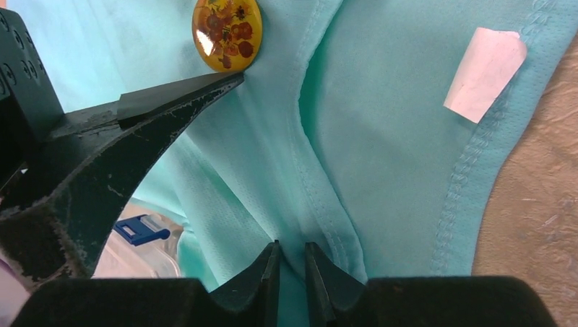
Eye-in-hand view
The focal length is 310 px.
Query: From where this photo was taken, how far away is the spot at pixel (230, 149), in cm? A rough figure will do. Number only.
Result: 16
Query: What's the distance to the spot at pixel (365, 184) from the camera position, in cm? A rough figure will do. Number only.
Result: 13
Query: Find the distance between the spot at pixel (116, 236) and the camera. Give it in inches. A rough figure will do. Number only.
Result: 7
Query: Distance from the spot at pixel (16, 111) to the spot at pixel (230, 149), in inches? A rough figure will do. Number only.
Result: 3
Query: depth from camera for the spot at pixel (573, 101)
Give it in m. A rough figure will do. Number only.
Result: 0.09
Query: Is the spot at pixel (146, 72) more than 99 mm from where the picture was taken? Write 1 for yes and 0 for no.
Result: 1
